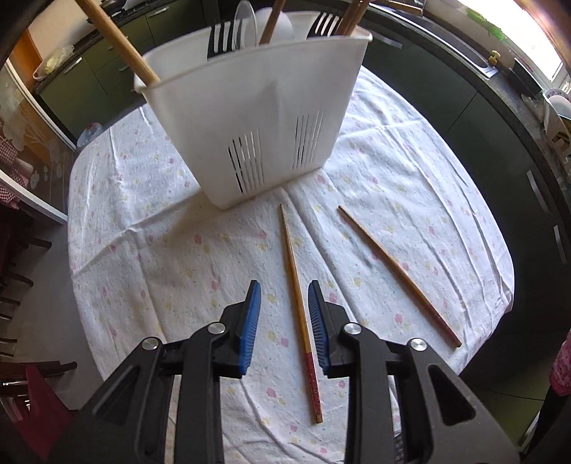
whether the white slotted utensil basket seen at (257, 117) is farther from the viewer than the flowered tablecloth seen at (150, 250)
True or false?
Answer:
false
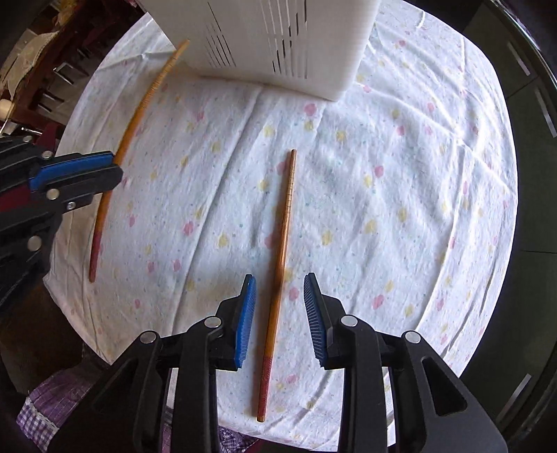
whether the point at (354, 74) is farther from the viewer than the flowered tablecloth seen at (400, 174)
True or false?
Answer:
false
